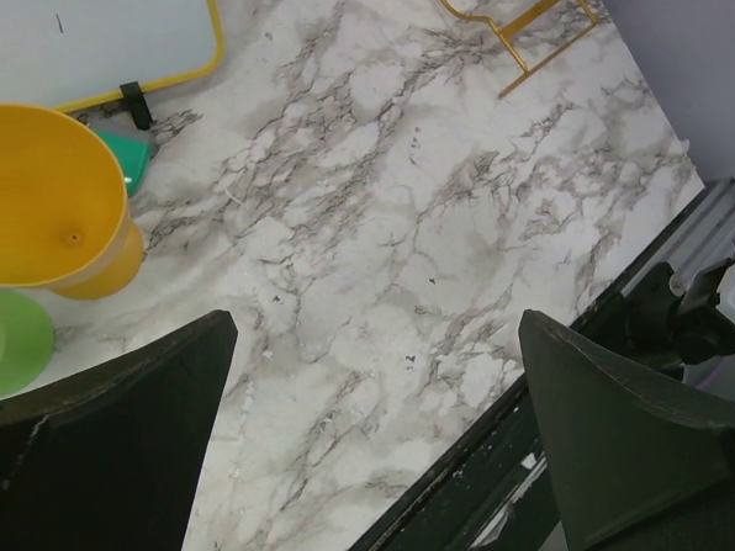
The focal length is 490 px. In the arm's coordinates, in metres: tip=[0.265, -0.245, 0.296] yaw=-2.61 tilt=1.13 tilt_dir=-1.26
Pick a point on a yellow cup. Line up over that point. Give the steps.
Yellow cup: at (69, 236)
Going straight down, the gripper lands at: (246, 349)
Gap right in the picture ~ -0.124 m
Gap up in the picture ~ 0.069 m
Picture right, in the arm's axes = (cos(yaw), sin(yaw)) = (cos(-2.61), sin(-2.61)) = (-0.862, -0.507)
Picture up, in the arm's axes = (-sin(yaw), cos(yaw)) = (0.507, -0.862)
Move = gap right * picture right + gap up * picture up = -0.124 * (-0.862, -0.507) + 0.069 * (0.507, -0.862) = (0.142, 0.003) m
New position = tip + move = (0.265, -0.245) + (0.142, 0.003) = (0.407, -0.242) m
Distance to move = sqrt(0.142**2 + 0.003**2) = 0.142 m
Lined up to begin with (within 0.02 m)? 0.142 >= 0.02, so no
